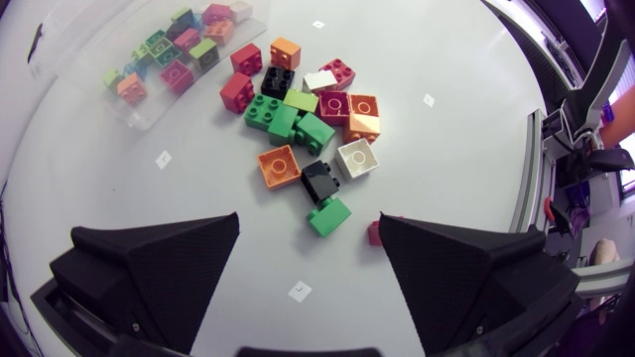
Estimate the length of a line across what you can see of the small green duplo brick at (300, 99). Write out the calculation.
Real span ≈ 3.2 cm
Edges: (285, 96), (316, 104)
Span in pixels = √((316 - 285)² + (104 - 96)²) = 32 px
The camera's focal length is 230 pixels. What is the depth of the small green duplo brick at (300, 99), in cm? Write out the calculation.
Distance from the camera = focal length · real span / span in pixels = 230 · 3.2 / 32 = 23.0 cm
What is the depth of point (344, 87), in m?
0.258
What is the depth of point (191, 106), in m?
0.236
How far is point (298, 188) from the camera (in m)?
0.218
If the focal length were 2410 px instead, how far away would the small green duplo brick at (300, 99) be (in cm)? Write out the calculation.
Distance from the camera = focal length · real span / span in pixels = 2410 · 3.2 / 32 = 241.0 cm
